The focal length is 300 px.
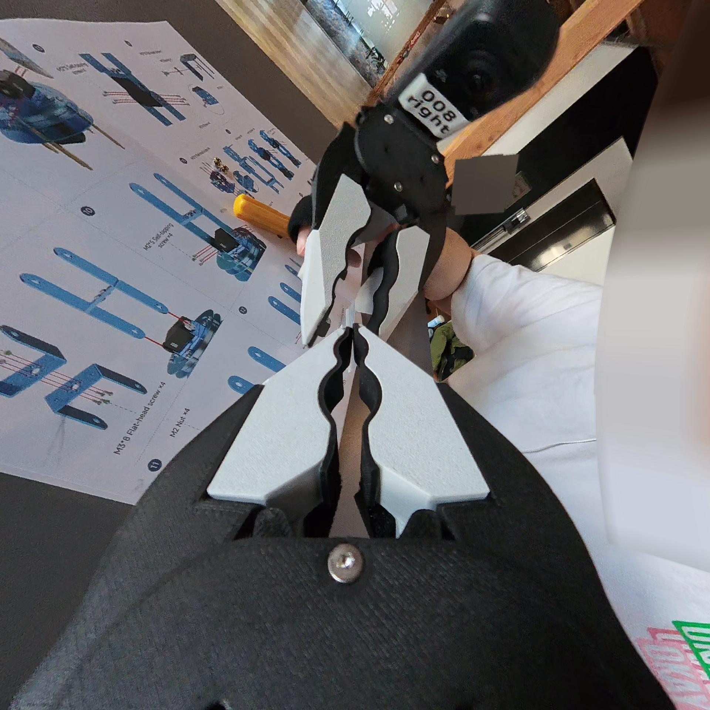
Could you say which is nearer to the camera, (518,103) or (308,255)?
(308,255)

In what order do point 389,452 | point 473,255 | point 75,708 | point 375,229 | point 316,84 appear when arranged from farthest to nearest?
point 316,84, point 473,255, point 375,229, point 389,452, point 75,708

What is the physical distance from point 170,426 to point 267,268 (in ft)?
0.410

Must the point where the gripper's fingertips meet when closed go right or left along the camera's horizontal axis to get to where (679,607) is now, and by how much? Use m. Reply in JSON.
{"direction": "right", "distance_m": 0.193}

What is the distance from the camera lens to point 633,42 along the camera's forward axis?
10.592 ft

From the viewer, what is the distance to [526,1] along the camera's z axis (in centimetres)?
11.9

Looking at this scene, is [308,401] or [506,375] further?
[506,375]

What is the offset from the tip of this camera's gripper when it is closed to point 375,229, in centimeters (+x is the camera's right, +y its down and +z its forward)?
(1.5, -7.7, 6.3)

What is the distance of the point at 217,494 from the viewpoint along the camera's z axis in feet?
0.212

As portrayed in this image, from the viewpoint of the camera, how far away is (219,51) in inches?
14.19

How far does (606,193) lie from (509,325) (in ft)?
18.921

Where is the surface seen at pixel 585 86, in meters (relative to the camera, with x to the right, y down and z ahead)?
(2.809, -3.269, 3.629)

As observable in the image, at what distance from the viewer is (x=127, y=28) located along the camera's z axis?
0.851 ft

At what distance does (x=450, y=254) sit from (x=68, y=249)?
378 millimetres

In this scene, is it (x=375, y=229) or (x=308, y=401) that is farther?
(x=375, y=229)

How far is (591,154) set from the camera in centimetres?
402.2

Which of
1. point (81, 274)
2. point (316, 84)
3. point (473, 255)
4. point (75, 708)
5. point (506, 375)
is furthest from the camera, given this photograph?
point (316, 84)

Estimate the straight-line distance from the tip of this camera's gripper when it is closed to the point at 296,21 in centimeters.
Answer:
728.8

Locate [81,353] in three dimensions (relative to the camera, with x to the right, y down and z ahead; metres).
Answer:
(-0.118, -0.001, 0.128)

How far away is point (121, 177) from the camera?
169 mm

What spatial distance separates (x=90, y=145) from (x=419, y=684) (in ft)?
0.829

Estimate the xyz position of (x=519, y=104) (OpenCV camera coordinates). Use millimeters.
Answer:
(1037, -1580, 1879)

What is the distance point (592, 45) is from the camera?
1.672m

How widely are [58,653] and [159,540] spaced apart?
1.7 cm

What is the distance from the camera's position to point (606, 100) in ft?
11.764

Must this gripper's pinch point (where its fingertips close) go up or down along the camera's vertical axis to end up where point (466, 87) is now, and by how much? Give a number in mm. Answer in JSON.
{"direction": "up", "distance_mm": 123}

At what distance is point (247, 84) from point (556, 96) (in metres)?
5.542
